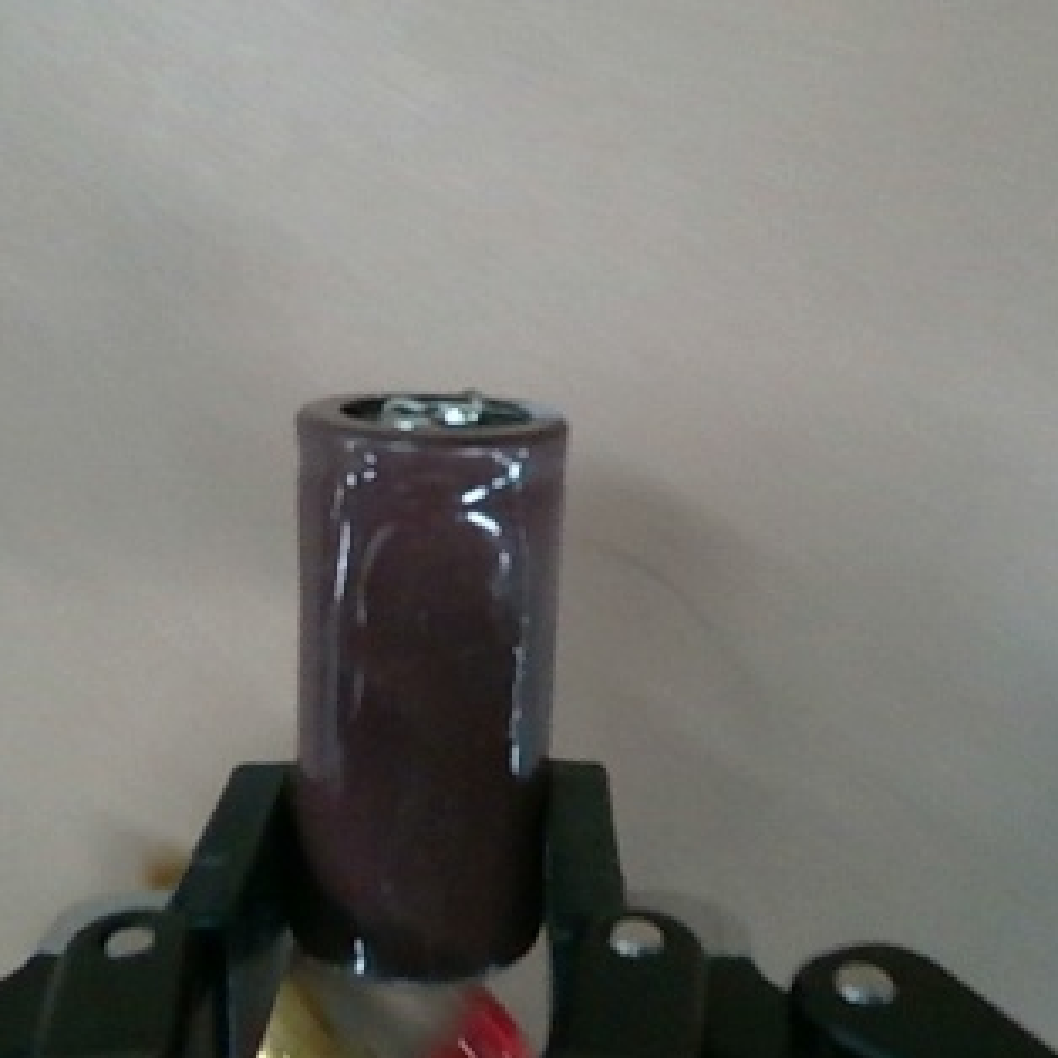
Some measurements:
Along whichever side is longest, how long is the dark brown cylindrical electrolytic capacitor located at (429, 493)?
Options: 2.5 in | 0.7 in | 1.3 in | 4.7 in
2.5 in
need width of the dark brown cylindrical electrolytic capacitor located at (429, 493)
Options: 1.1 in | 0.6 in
1.1 in
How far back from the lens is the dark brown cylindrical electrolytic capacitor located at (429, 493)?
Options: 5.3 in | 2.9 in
5.3 in
